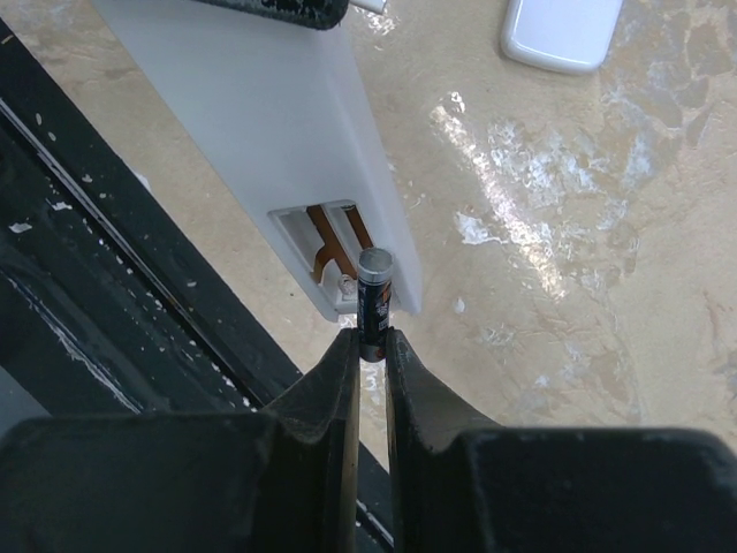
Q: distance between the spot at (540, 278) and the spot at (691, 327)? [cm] approx 10.4 cm
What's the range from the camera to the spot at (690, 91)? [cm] About 24.7 cm.
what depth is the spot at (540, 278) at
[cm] I'd say 27.7 cm.
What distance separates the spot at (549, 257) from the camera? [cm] I'd say 27.3 cm.
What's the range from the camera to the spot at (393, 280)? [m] The depth is 0.140 m.
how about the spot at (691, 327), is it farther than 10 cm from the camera Yes.
